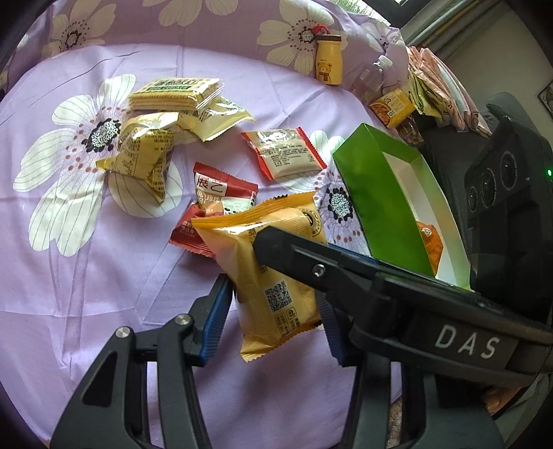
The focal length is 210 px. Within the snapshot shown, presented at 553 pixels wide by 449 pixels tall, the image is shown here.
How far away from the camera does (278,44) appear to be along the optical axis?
364mm

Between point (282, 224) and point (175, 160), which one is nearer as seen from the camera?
point (282, 224)

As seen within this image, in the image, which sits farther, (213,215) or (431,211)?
(431,211)

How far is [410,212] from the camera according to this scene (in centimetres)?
19.0

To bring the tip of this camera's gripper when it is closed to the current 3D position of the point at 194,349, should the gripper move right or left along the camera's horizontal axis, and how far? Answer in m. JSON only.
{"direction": "left", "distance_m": 0.030}

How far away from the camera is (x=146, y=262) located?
0.136m

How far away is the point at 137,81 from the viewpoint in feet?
0.636

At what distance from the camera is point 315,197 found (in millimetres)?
232

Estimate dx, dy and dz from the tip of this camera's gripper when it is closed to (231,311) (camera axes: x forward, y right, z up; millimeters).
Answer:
(17, -34, -29)

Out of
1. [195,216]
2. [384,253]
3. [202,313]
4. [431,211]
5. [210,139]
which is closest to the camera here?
[202,313]

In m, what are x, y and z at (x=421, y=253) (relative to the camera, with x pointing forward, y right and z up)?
(0.179, 0.147, -0.028)

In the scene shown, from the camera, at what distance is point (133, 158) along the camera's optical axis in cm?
12.5

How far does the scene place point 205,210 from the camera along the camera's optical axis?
0.163 meters

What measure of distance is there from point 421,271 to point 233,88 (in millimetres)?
344

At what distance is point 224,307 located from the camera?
0.306 feet

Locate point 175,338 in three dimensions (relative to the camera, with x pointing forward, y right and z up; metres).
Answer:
(0.063, -0.037, -0.041)

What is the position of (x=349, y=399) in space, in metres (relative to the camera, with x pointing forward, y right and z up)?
(0.148, 0.072, -0.172)

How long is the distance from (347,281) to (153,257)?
0.140m

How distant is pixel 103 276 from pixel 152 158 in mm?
99

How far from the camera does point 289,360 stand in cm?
14.7

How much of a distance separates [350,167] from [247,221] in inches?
7.99

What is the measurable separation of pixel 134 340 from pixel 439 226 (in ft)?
1.436

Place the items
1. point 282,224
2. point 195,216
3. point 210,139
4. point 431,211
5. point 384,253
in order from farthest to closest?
point 431,211, point 384,253, point 210,139, point 195,216, point 282,224

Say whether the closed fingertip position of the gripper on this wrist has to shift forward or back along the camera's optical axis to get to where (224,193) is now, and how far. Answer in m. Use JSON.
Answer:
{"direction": "forward", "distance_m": 0.045}

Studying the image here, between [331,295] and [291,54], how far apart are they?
1.788 ft

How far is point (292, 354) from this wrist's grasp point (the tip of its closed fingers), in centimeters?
7.4
